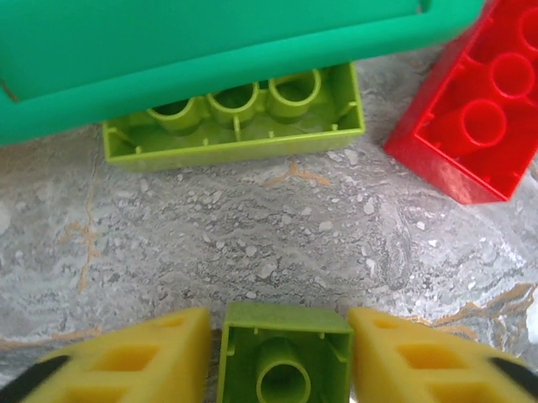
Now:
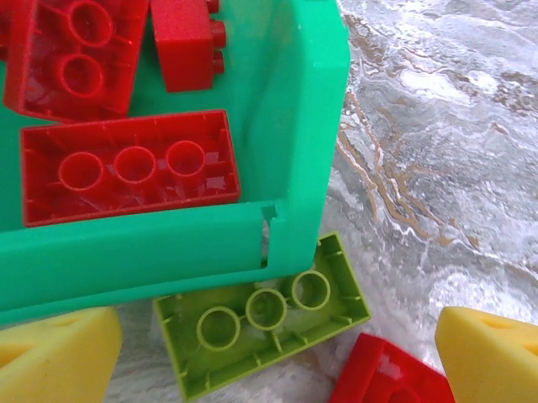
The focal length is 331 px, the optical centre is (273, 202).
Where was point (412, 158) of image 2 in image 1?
out of view
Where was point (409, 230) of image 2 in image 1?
out of view
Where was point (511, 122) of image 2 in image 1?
out of view
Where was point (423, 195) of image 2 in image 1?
out of view
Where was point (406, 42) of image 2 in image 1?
out of view
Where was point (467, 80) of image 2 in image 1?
out of view
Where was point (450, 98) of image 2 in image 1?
out of view
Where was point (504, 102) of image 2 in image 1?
out of view
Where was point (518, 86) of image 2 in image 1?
out of view
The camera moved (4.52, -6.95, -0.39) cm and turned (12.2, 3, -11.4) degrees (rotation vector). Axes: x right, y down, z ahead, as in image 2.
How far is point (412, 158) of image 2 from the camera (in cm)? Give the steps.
Match in image 1: out of view, so can't triangulate
Depth by eye ≈ 15.4 cm
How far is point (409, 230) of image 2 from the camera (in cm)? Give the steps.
Match in image 1: out of view, so can't triangulate
Depth by eye ≈ 14.4 cm
